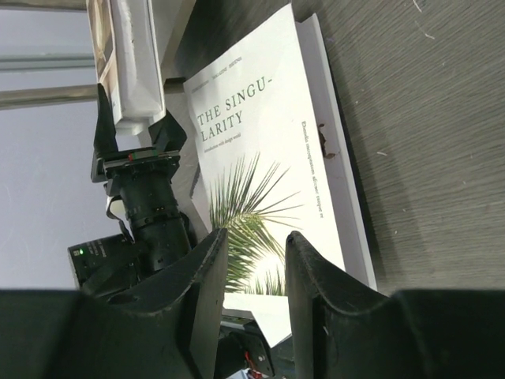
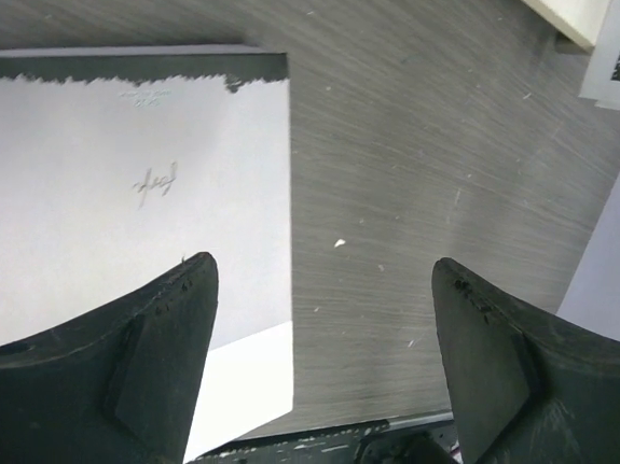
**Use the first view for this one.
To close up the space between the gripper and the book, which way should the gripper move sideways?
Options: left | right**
left

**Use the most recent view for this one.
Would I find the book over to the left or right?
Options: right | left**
left

